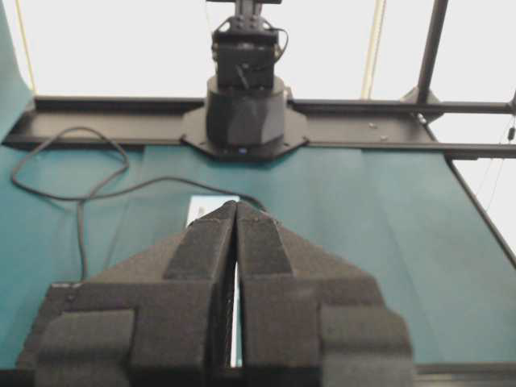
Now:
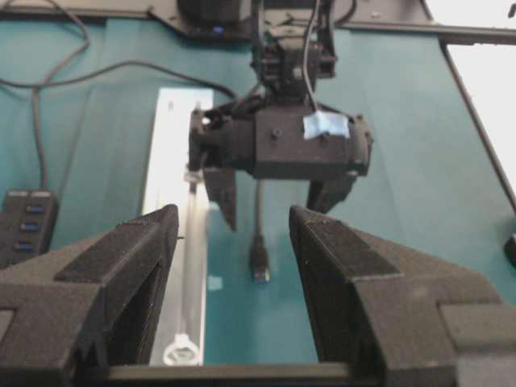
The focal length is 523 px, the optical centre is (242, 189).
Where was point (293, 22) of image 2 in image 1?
[309, 144]
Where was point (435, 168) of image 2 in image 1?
[451, 261]
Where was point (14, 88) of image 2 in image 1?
[61, 201]
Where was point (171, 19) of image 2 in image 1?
[201, 144]
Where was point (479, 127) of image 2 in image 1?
[490, 226]
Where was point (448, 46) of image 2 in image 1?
[454, 161]
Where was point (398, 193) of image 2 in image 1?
[418, 283]
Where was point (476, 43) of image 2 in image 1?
[479, 158]
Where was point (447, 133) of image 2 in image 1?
[459, 231]
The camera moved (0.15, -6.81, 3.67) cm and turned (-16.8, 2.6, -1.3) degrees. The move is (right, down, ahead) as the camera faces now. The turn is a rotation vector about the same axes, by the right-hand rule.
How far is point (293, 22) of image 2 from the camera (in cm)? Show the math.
Match in image 1: (309, 144)
Lens distortion: small
Corrected for the turn = (309, 144) rotated by (16.8, -2.6, 1.3) degrees = (292, -17)
Parallax in y = -17 - 22 = -39 px
Pixels from centre = -17 - 189 = -206 px
Depth = (focal length × move down - pixels from centre × move ahead) / parallax = (523 × (-6.81) - (-206) × 3.67) / (-39) = (-3561.63 - (-756.02)) / (-39) = -2805.61 / (-39) = 71.9 cm
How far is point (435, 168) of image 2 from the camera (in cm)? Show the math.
Match in image 1: (451, 261)
Lens distortion: small
Corrected for the turn = (451, 261) rotated by (16.8, -2.6, 1.3) degrees = (424, 111)
Parallax in y = 111 - 168 = -57 px
Pixels from centre = 111 - 189 = -78 px
Depth = (focal length × move down - pixels from centre × move ahead) / parallax = (523 × (-6.81) - (-78) × 3.67) / (-57) = (-3561.63 - (-286.26)) / (-57) = -3275.37 / (-57) = 57.5 cm
